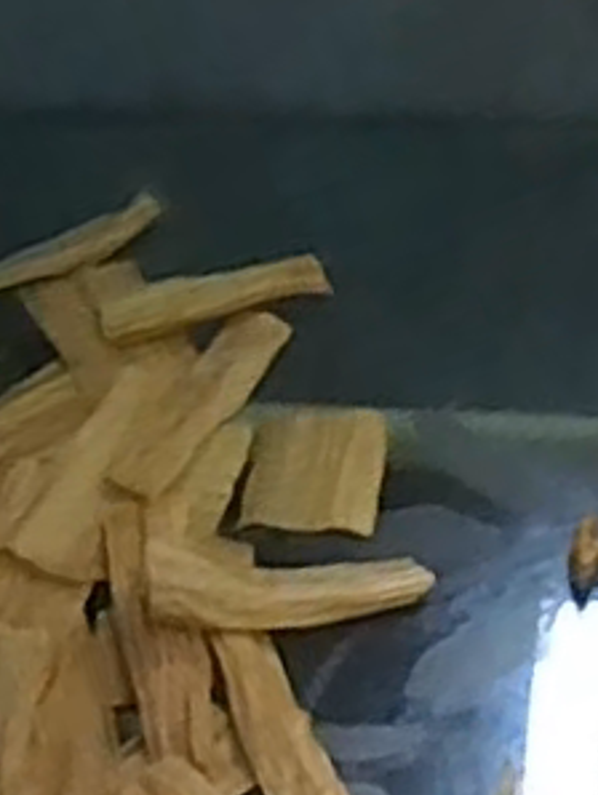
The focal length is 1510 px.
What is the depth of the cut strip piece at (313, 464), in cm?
46.7
